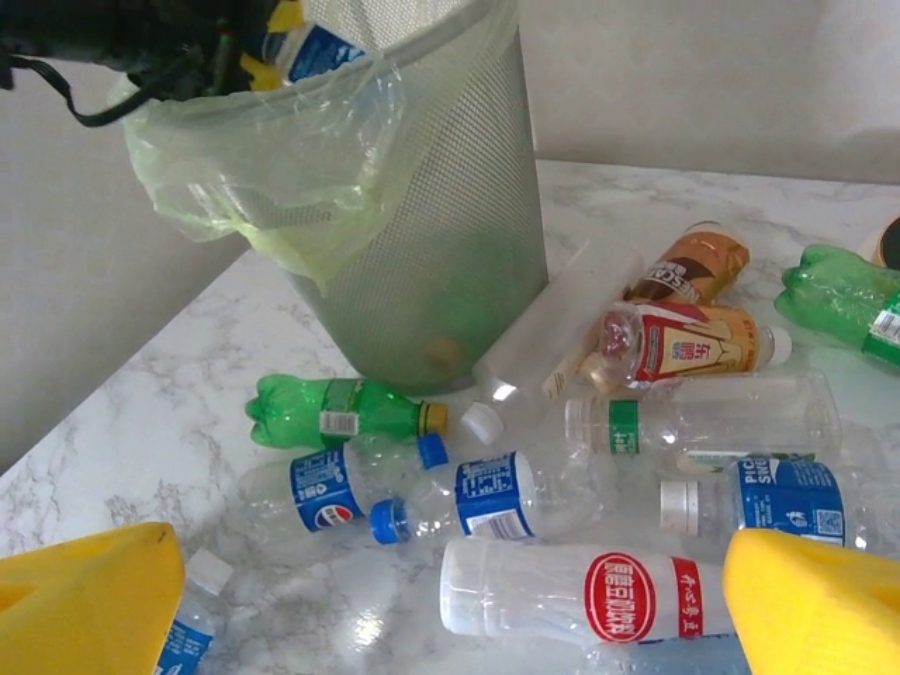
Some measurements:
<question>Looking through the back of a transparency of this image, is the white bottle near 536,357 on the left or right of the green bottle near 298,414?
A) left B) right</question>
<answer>A</answer>
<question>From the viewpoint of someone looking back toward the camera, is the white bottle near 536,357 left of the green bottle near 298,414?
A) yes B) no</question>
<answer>A</answer>
